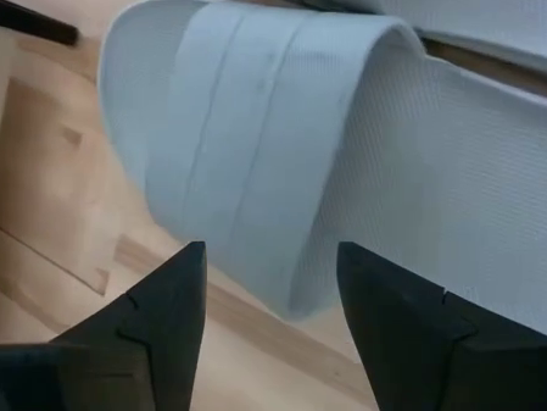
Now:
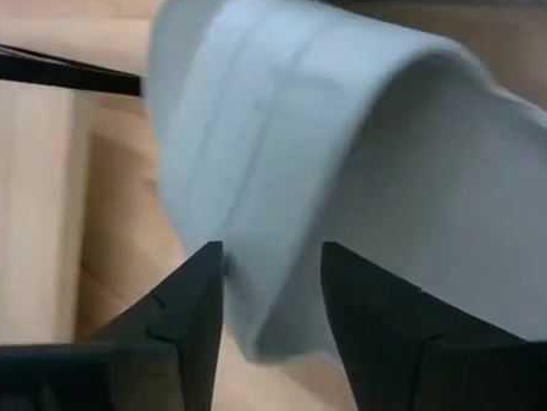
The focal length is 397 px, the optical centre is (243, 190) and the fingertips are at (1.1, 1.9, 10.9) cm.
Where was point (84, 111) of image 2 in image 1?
[7, 49]
